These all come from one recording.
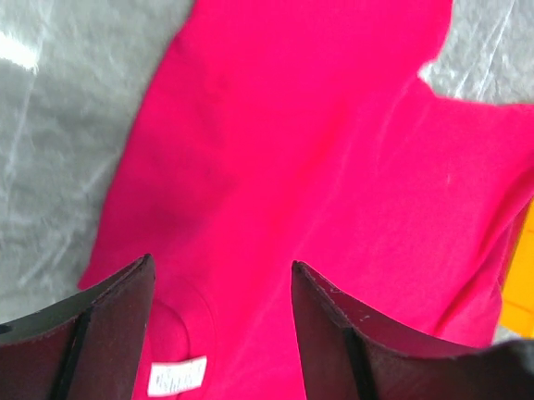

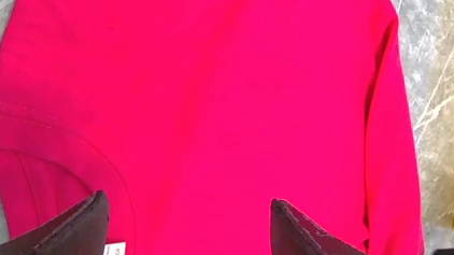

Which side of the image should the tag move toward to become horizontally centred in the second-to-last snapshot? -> right
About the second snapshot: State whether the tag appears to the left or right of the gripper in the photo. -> left
